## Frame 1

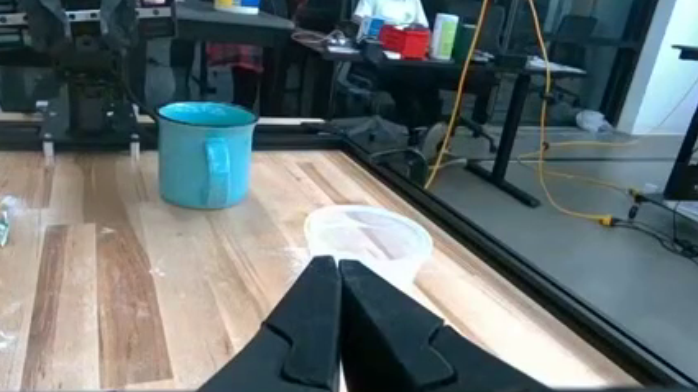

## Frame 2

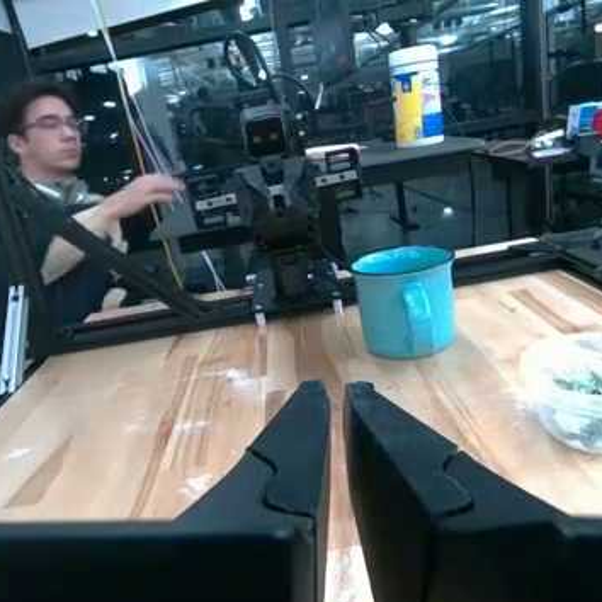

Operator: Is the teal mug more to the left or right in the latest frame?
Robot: right
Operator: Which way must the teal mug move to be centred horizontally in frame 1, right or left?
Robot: right
